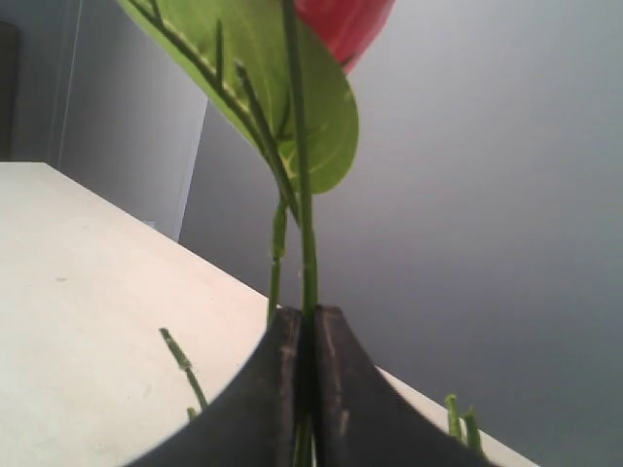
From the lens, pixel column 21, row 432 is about 34.7 cm away.
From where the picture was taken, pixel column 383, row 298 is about 78.2 cm away.
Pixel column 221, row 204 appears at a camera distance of 91.6 cm.
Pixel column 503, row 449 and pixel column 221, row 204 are 61.5 cm apart.
